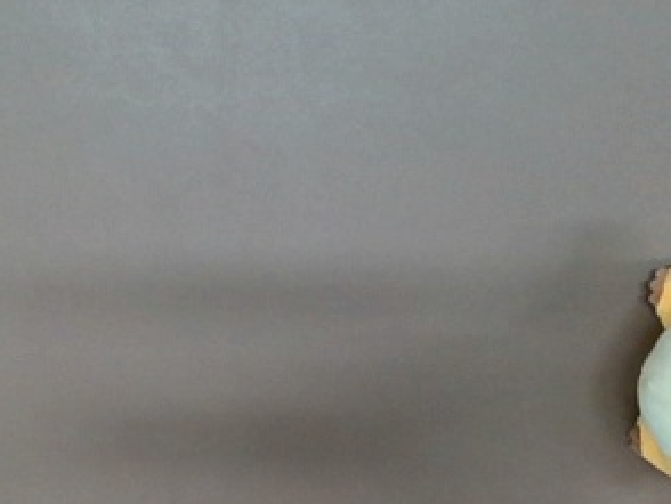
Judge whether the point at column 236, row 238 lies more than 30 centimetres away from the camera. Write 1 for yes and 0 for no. 1
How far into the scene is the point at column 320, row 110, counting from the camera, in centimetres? 54.8 centimetres.
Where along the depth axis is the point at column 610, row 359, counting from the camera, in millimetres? Roughly 596 millimetres.
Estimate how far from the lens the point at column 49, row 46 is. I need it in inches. It's 20.7 inches away.
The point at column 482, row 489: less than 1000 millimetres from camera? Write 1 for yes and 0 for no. 1
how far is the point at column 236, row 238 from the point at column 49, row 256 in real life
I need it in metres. 0.117 metres
